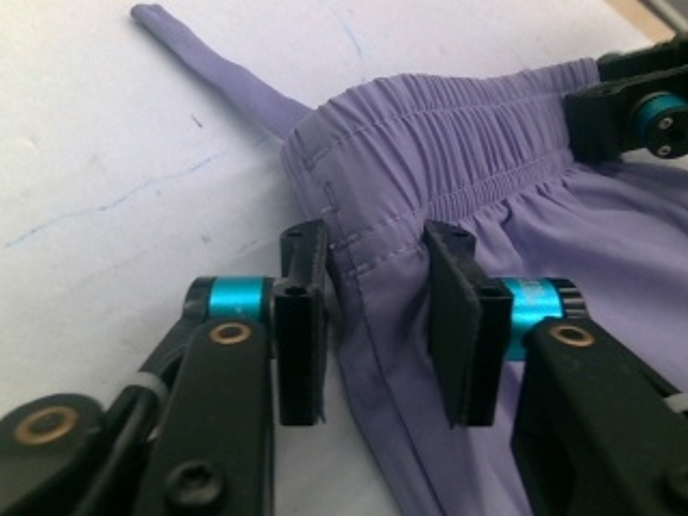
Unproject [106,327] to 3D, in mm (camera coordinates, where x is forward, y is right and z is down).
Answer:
(91, -47, 14)

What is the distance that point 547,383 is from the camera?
6.5 centimetres

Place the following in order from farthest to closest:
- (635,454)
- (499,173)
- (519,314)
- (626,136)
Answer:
(626,136) > (499,173) > (519,314) > (635,454)

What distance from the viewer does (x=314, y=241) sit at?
89 millimetres

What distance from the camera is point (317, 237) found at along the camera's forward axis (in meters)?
0.091

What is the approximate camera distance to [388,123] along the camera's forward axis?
11.1cm

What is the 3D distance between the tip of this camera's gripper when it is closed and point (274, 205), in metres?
0.033

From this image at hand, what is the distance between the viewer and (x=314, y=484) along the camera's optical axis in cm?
9.1

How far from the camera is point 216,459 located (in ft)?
0.154

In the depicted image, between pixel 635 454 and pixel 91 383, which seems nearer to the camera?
pixel 635 454

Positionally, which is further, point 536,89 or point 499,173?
point 536,89

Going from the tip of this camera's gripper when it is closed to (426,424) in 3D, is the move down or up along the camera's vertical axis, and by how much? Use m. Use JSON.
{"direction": "down", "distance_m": 0.025}

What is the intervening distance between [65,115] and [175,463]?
0.326ft

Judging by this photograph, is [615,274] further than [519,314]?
Yes

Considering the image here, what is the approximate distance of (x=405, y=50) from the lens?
0.176 metres

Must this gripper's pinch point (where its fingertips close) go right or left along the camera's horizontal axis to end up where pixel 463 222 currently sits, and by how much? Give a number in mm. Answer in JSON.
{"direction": "right", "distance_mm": 25}

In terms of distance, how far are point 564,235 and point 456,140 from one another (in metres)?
0.045

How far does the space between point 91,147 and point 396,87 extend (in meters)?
0.076

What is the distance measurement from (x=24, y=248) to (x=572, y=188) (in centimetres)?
16.2

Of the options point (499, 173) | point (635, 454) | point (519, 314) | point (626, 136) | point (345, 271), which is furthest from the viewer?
point (626, 136)

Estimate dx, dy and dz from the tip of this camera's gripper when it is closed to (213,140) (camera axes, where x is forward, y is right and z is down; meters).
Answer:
(0.010, -0.041, -0.039)

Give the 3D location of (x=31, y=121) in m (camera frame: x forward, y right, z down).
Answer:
(0.107, -0.074, -0.032)

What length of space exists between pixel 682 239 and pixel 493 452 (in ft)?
0.438

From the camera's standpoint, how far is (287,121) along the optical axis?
0.129 meters

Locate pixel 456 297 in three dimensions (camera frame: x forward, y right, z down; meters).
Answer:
(0.081, 0.019, 0.007)

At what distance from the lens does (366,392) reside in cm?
9.3

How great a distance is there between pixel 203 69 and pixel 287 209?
2.00 inches
